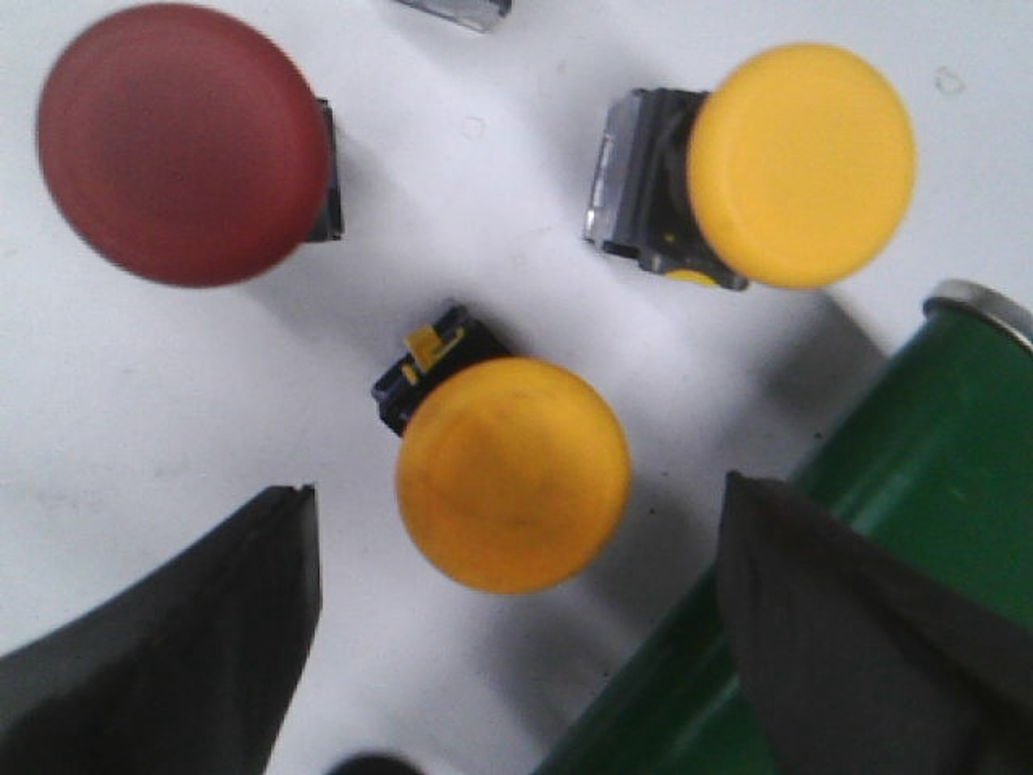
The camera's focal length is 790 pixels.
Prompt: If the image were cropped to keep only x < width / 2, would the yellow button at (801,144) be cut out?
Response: yes

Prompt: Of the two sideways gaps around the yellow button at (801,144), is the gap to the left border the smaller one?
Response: no

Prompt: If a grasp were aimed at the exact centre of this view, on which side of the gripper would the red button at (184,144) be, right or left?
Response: left

